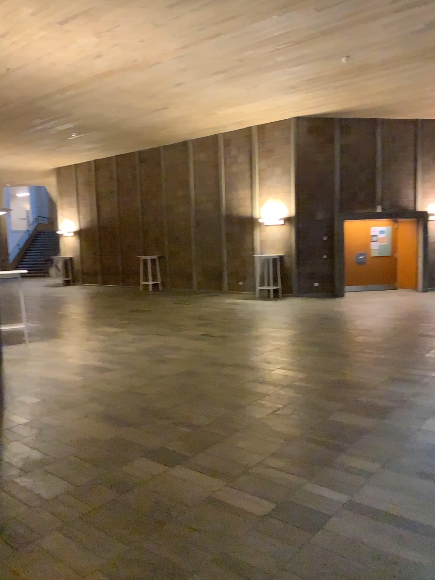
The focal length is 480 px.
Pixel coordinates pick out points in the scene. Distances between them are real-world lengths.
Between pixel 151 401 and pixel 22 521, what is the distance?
2015mm

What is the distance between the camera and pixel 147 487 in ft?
10.1

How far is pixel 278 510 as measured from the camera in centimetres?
278

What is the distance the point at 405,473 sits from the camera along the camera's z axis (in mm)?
3182

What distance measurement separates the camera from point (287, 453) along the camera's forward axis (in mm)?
3521

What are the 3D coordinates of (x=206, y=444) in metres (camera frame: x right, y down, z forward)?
(-0.08, 1.23, 3.70)

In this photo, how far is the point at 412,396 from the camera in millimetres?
4684

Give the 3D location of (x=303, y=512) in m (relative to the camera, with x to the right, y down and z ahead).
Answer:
(0.50, 1.30, 2.75)

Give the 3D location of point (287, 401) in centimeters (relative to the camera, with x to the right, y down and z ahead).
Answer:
(68, 113, 463)

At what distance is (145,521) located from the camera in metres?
2.70

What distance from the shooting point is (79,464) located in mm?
3402

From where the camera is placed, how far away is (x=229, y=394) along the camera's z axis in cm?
484

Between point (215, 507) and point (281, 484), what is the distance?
0.48 meters

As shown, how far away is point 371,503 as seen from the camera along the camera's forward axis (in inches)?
112
